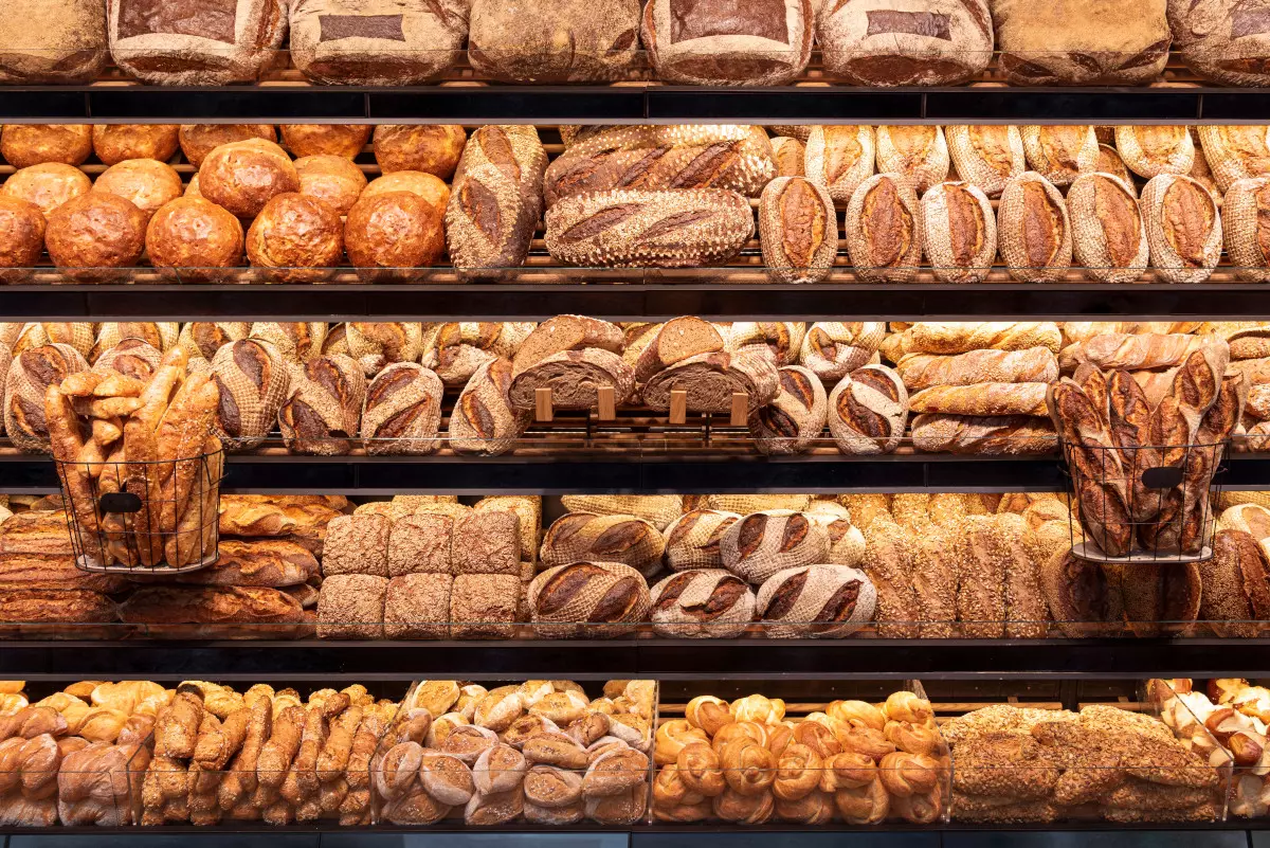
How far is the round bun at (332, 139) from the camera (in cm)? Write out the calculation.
Edges: (280, 131), (372, 131)
Real size: about 28.4 cm
Apparent size = 372 - 280 = 92 px
Focal length: about 1050 px
Distance from the camera = focal length * real size / apparent size = 1050 * 28.4 / 92 = 324.1 cm
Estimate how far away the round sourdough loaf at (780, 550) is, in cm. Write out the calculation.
Edges: (722, 563), (824, 526)
Real size: about 28.6 cm
Apparent size = sqrt((824 - 722)^2 + (563 - 526)^2) = 109 px
Distance from the camera = focal length * real size / apparent size = 1050 * 28.6 / 109 = 275.5 cm
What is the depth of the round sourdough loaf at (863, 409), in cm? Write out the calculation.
Edges: (867, 364), (867, 455)
Real size: about 24.3 cm
Apparent size = 455 - 364 = 91 px
Distance from the camera = focal length * real size / apparent size = 1050 * 24.3 / 91 = 280.4 cm
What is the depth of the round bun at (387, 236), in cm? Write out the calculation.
Edges: (343, 238), (444, 238)
Real size: about 27.5 cm
Apparent size = 444 - 343 = 101 px
Distance from the camera = focal length * real size / apparent size = 1050 * 27.5 / 101 = 285.9 cm
